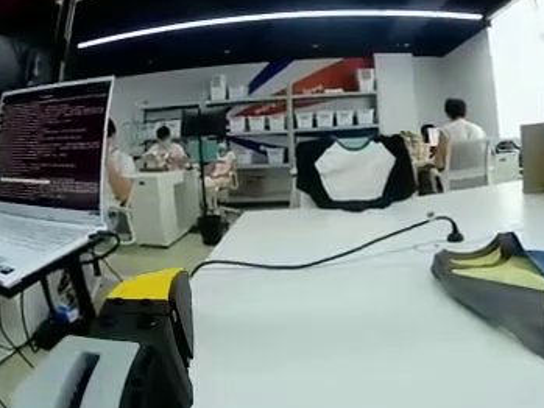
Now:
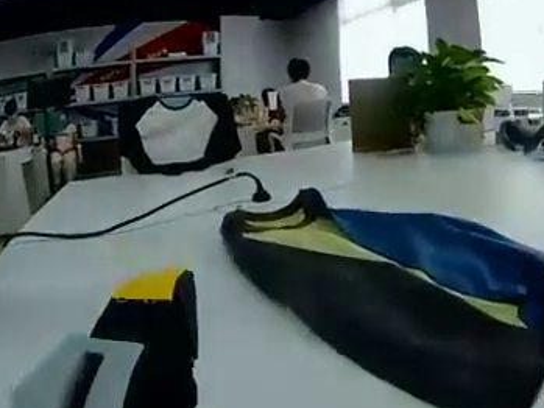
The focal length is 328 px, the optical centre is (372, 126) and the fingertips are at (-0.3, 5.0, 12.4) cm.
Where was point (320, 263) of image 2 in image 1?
[525, 296]
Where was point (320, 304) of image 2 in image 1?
[531, 327]
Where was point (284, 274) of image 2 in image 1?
[497, 305]
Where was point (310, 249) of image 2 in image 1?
[515, 284]
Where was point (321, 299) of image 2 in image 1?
[532, 325]
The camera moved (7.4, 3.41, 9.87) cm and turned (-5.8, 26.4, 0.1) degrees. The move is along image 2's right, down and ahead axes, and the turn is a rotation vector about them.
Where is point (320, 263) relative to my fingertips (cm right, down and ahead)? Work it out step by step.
In image 1: (525, 296)
Lens distortion: too large to triangulate
Depth: about 32.6 cm
Right of the camera: about -5.6 cm
Down from the camera: about 14.7 cm
Offset = (right, down, depth) - fingertips = (-5.6, 14.7, 32.6) - (-0.3, 5.0, 12.4) = (-5.3, 9.7, 20.2) cm
Between the fingers? no
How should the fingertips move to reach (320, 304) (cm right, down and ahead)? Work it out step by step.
In image 1: (531, 327)
Lens distortion: too large to triangulate
Depth: about 25.4 cm
Right of the camera: about -4.6 cm
Down from the camera: about 15.6 cm
Offset = (right, down, depth) - fingertips = (-4.6, 15.6, 25.4) - (-0.3, 5.0, 12.4) = (-4.3, 10.6, 13.0) cm
Between the fingers? no
